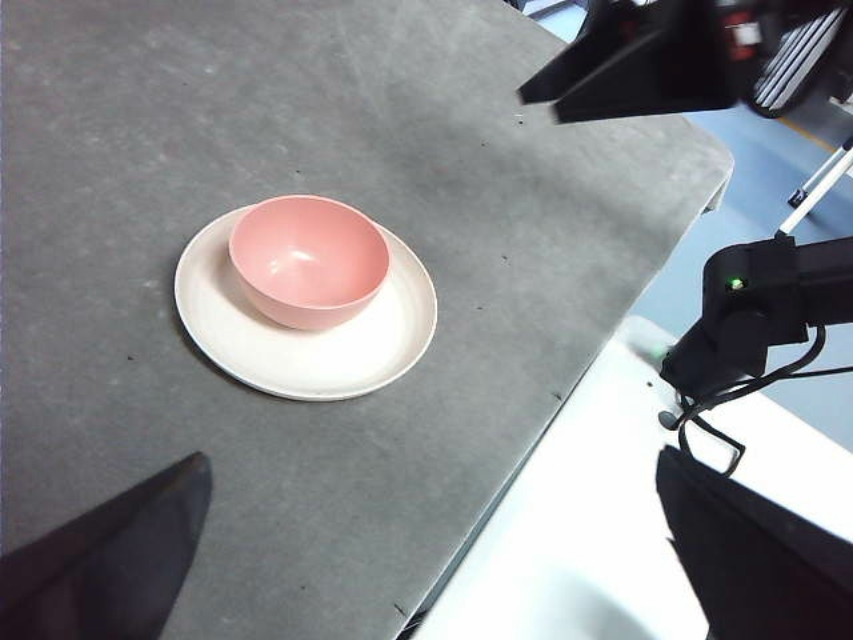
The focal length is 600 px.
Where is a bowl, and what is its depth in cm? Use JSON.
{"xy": [309, 256], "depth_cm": 51.3}
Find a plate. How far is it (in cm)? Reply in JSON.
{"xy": [344, 360], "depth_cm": 46.2}
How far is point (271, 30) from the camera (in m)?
0.74
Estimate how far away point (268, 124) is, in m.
0.62
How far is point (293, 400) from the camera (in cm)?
43.5
